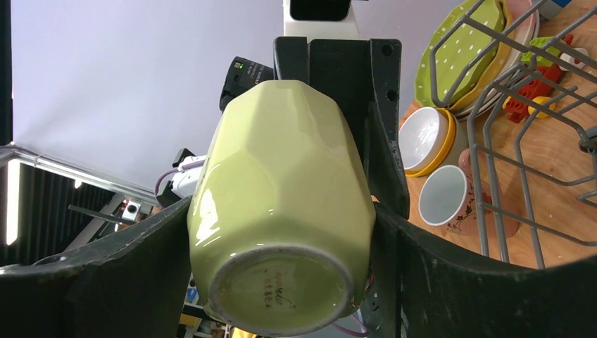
> What's the z-distance of the surface at (x=267, y=190) from the camera? [cm] Roughly is fine. Tell me briefly.
Estimated at 10 centimeters.
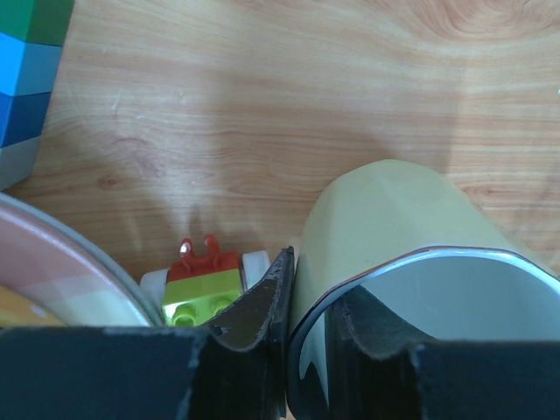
> What's the z-distance of the surface at (x=407, y=70) from the camera? [cm] Roughly is fine. Tell me briefly.
Estimated at 18 centimeters.
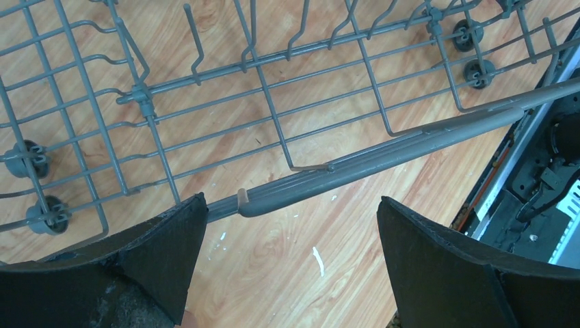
> What's the z-distance of the surface at (x=109, y=35) from the camera? [cm] Roughly is fine. Tell me briefly.
Estimated at 29 centimeters.
